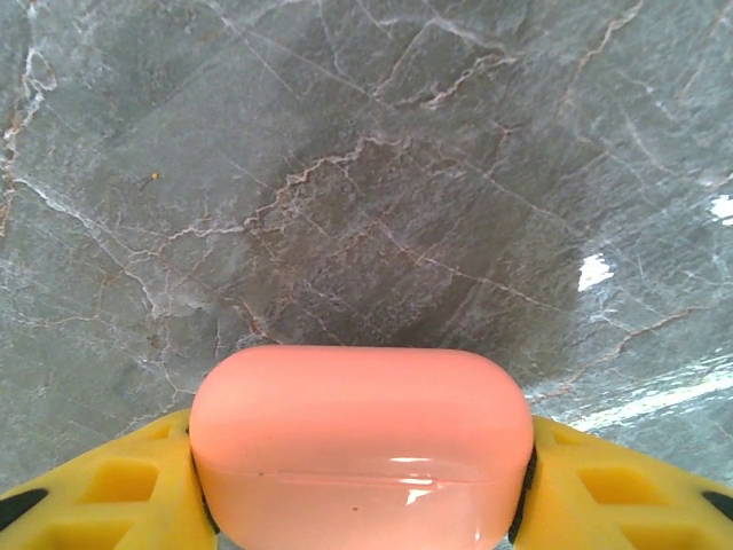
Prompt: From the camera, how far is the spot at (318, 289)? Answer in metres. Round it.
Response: 0.10 metres.

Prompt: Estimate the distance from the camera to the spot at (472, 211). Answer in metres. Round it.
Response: 0.08 metres.

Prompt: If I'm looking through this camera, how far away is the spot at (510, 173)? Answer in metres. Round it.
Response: 0.08 metres.

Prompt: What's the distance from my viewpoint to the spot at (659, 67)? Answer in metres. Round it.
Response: 0.07 metres.

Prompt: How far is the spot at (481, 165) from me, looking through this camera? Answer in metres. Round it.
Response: 0.08 metres.

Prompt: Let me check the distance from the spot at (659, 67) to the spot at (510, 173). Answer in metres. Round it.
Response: 0.03 metres.

